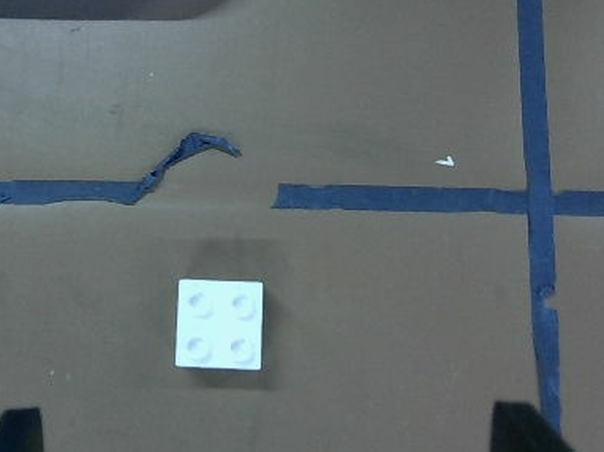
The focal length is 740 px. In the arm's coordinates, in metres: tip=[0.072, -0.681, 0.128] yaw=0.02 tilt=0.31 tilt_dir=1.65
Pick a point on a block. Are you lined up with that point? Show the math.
Block: at (217, 308)
Going straight down, the gripper lands at: (250, 374)
Offset right in the picture ≈ -0.012 m
Offset up in the picture ≈ 0.024 m
Picture right, in the arm's axes = (cos(yaw), sin(yaw)) = (cos(0.02), sin(0.02)) = (1.000, 0.020)
Picture up, in the arm's axes = (-sin(yaw), cos(yaw)) = (-0.020, 1.000)
Move = offset right · picture right + offset up · picture up = -0.012 · (1.000, 0.020) + 0.024 · (-0.020, 1.000) = (-0.012, 0.024) m
New position = tip + move = (0.072, -0.681) + (-0.012, 0.024) = (0.060, -0.657) m
Length of the move = √((-0.012)² + 0.024²) = 0.027 m
Lined up (within 0.02 m)? 0.027 ≥ 0.02, so no
